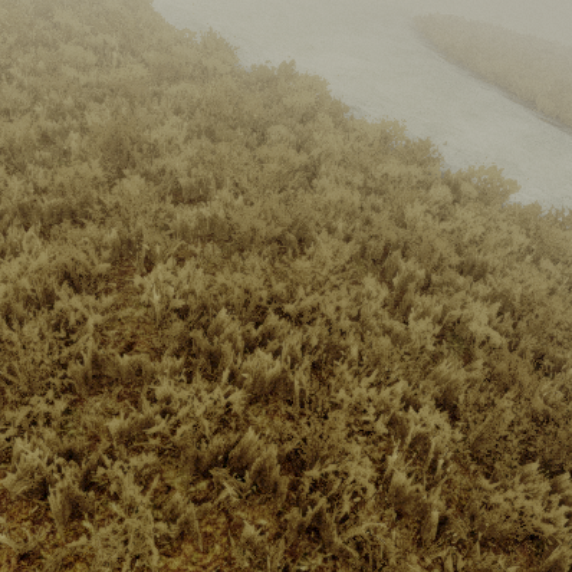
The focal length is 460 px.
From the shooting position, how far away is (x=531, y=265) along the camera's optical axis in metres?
5.61

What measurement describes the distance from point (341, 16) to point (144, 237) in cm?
1860

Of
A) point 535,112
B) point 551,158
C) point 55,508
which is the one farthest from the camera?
point 535,112

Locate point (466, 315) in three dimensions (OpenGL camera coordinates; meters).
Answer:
(1.88, -0.30, -4.60)

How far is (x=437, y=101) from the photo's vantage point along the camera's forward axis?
12.4 metres

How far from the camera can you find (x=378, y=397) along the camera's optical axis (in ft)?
11.6

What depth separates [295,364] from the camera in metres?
3.95

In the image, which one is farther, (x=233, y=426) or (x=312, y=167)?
(x=312, y=167)

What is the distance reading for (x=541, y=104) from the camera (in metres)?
13.8

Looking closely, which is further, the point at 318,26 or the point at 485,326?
the point at 318,26

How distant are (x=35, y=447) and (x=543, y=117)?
15.7m

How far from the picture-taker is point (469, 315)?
455 cm

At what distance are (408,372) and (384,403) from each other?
0.70m

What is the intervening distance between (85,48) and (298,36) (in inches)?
332

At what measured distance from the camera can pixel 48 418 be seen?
335cm

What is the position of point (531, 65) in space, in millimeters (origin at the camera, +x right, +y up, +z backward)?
(10278, 9268, -17379)

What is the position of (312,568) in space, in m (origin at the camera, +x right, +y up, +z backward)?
(0.19, -1.71, -2.98)

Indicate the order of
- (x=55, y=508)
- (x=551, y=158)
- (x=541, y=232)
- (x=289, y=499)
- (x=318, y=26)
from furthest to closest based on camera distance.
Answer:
(x=318, y=26) > (x=551, y=158) > (x=541, y=232) > (x=289, y=499) > (x=55, y=508)

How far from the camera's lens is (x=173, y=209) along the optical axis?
16.5 feet

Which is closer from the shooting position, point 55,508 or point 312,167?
point 55,508

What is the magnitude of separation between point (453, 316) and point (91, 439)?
3.34 metres

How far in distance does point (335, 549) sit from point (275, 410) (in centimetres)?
107

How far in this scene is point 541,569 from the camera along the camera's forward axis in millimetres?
3148
